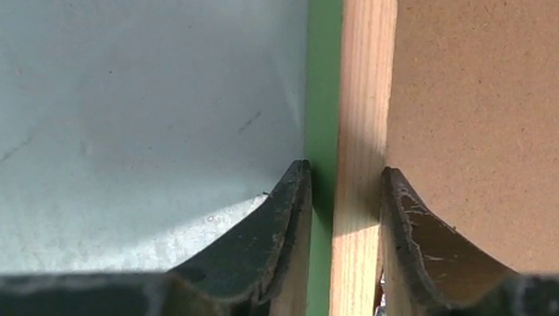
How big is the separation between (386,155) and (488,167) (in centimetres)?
4.5

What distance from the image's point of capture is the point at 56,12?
0.12 metres

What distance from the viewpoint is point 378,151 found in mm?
139

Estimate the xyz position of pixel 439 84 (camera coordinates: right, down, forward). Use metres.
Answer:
(0.048, -0.022, 0.152)

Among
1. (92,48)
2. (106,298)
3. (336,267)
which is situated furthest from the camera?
(336,267)

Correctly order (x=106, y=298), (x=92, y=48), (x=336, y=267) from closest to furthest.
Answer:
1. (x=106, y=298)
2. (x=92, y=48)
3. (x=336, y=267)

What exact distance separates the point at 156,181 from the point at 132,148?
1.1 centimetres

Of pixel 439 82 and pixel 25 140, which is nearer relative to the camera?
pixel 25 140

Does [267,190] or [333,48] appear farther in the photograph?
[267,190]

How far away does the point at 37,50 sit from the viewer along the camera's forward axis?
11.7 centimetres

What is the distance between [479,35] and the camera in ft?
0.49

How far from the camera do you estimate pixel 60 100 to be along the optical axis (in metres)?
0.12

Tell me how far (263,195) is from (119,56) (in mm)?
54

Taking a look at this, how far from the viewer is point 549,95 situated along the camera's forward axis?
0.17m

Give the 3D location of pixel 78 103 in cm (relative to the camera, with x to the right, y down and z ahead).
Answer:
(-4.4, -1.3, 12.4)

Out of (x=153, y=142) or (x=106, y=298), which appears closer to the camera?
(x=106, y=298)

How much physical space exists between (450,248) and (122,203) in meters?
0.09

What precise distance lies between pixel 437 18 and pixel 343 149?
0.05 meters

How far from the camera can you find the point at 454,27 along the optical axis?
5.75 inches

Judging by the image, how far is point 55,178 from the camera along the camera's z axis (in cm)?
12.9

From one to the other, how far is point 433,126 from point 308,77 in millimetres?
44

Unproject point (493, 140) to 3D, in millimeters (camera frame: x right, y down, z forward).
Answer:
(73, -6, 170)

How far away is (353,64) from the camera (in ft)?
0.41
